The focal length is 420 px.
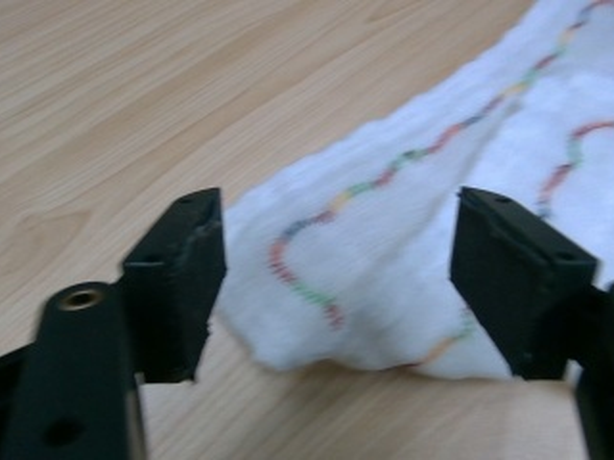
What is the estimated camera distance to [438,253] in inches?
6.32

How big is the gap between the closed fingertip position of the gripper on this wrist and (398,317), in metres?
0.05

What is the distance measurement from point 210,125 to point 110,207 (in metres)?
0.06

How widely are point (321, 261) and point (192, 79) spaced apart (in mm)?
120

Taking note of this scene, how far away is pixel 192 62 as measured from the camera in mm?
217

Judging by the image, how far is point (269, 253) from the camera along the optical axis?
6.44 inches

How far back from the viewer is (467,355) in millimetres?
142

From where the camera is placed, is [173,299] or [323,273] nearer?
[173,299]

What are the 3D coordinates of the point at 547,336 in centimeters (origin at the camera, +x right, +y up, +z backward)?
(4.4, -1.9, -7.5)

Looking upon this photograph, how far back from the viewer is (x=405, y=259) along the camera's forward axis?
16.0 centimetres

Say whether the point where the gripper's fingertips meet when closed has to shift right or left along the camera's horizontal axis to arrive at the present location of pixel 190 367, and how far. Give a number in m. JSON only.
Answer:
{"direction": "left", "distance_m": 0.034}

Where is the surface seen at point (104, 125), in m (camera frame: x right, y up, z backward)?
(-0.096, 0.050, -0.199)

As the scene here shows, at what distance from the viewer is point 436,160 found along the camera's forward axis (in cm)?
18.2

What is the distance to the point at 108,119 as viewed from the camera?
201mm

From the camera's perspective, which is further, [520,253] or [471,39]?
[471,39]

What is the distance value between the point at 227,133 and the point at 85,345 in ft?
0.48

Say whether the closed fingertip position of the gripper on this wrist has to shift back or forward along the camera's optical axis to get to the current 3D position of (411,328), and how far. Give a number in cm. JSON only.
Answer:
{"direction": "forward", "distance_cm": 3.6}

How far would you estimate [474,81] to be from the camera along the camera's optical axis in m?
0.20

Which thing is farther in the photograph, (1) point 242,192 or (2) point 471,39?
(2) point 471,39

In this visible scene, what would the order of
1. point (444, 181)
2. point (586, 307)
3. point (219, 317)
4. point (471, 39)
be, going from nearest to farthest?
point (586, 307)
point (219, 317)
point (444, 181)
point (471, 39)

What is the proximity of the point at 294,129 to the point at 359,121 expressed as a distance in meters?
0.03

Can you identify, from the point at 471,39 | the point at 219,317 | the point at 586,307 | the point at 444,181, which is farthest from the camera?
the point at 471,39

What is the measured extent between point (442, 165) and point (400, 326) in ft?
0.25

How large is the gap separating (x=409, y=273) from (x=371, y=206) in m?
0.03

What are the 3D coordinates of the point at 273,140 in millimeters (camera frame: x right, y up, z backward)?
(-15, 41, -190)

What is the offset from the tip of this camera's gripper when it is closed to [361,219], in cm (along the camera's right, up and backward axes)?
(1.1, 0.6, -5.8)

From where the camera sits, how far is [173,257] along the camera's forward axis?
0.246ft
